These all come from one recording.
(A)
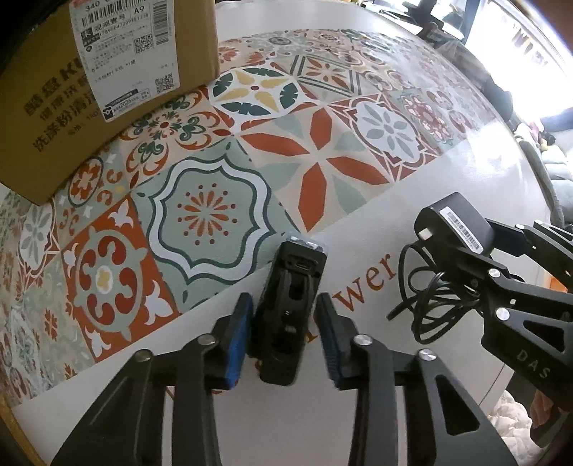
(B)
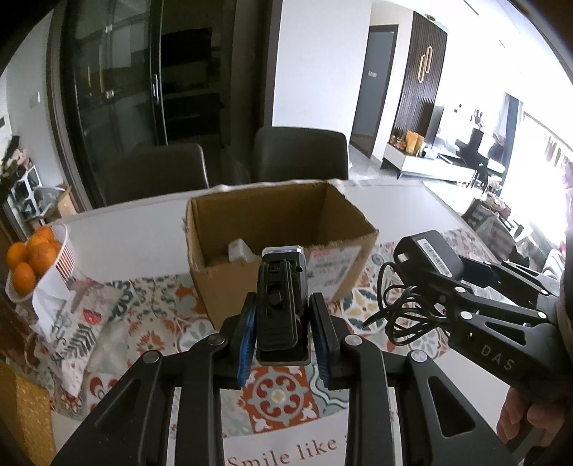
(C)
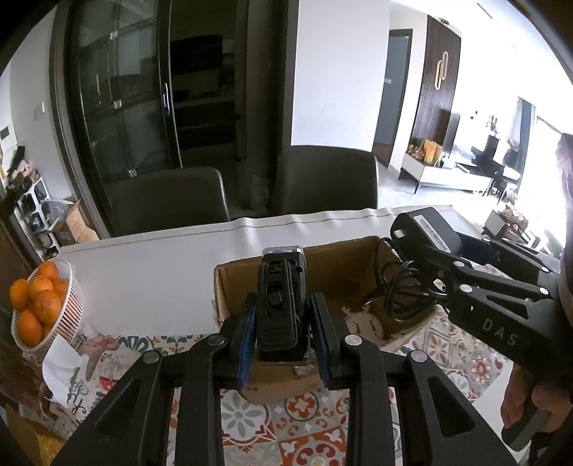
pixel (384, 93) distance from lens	2744 millimetres
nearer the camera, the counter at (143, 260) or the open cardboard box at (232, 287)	the open cardboard box
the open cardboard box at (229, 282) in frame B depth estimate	230 millimetres
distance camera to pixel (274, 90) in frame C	1144 millimetres
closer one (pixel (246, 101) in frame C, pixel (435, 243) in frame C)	pixel (435, 243) in frame C
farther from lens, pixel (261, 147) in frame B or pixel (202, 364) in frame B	pixel (261, 147) in frame B
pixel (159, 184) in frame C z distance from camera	522 millimetres
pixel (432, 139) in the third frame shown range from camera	2185 millimetres
